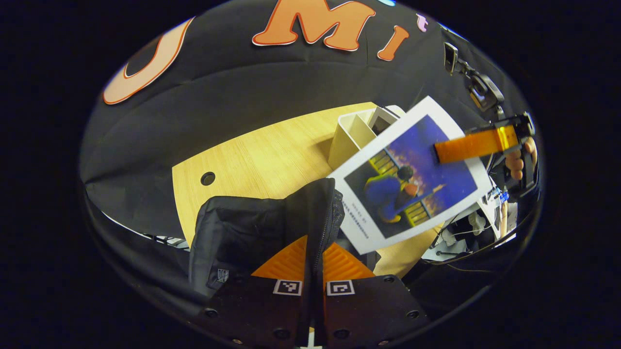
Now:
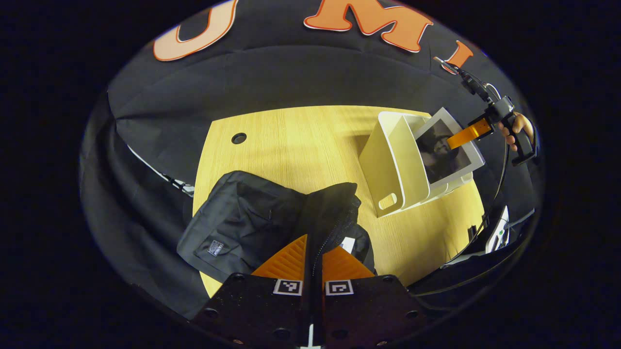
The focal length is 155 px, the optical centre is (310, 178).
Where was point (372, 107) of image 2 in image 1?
[321, 111]
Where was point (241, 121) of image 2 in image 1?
[203, 160]
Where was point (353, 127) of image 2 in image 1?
[312, 136]
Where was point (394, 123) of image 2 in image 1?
[350, 122]
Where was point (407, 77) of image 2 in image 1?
[348, 76]
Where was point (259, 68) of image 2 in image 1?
[209, 99]
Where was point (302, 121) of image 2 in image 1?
[263, 143]
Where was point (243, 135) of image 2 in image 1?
[211, 174]
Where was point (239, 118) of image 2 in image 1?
[199, 157]
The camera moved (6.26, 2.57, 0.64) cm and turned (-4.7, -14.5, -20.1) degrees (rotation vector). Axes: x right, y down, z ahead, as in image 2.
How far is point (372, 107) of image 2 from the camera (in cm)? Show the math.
Same point in image 1: (321, 111)
Lens distortion: too large to triangulate
Estimated depth ≈ 65.0 cm
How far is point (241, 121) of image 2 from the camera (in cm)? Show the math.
Same point in image 1: (203, 160)
Lens distortion: too large to triangulate
Estimated depth ≈ 57.8 cm
